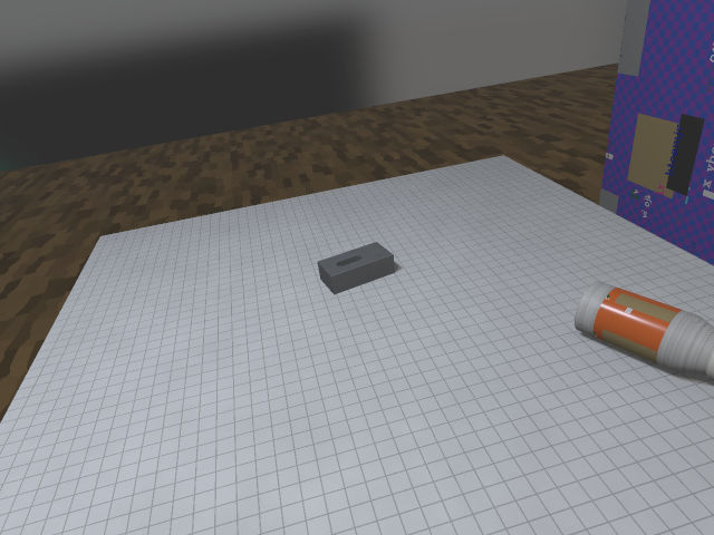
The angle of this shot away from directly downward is 60°.
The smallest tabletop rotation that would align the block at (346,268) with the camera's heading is 68°.
